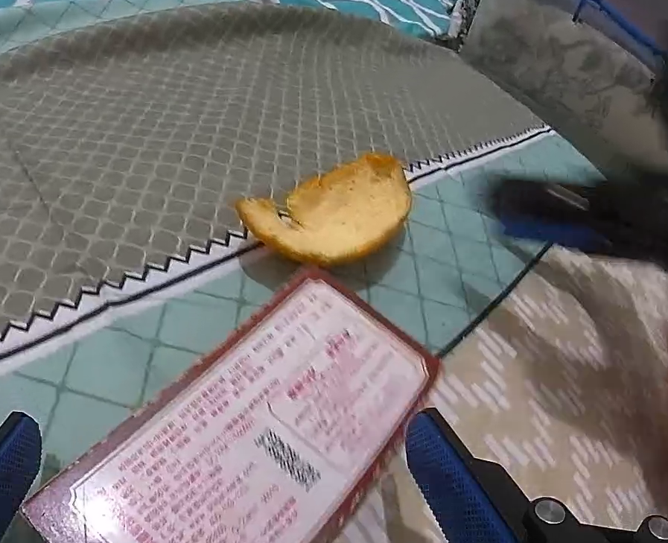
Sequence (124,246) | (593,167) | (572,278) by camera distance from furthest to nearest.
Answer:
(593,167)
(572,278)
(124,246)

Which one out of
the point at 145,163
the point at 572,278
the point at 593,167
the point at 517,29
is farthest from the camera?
the point at 517,29

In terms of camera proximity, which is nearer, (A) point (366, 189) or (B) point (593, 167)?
(A) point (366, 189)

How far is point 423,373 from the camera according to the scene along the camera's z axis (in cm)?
14.6

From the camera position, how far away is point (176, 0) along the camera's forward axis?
0.326 meters

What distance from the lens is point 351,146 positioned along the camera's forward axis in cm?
27.7

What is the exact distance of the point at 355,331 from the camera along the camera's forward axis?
0.147 meters

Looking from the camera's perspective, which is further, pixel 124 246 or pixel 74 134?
pixel 74 134

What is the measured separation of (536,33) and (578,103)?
11.4 centimetres

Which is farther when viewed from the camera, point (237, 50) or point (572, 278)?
point (237, 50)

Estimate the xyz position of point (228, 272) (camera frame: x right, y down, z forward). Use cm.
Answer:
(-4.2, 0.0, 17.8)

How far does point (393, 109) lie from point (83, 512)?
0.331 meters

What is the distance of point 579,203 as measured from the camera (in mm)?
164

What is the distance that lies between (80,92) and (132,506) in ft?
0.825

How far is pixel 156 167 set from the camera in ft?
0.686

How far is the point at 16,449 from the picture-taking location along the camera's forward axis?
8.0 cm

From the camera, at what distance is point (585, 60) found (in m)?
0.530

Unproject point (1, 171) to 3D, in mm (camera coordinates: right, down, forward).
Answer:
(-157, -52, 175)

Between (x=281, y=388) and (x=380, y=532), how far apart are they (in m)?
0.060

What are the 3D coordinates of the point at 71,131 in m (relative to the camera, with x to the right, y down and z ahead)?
(-0.138, -0.079, 0.211)

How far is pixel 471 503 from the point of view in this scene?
84 millimetres

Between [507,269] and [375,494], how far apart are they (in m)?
0.156

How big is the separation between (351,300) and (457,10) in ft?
2.476
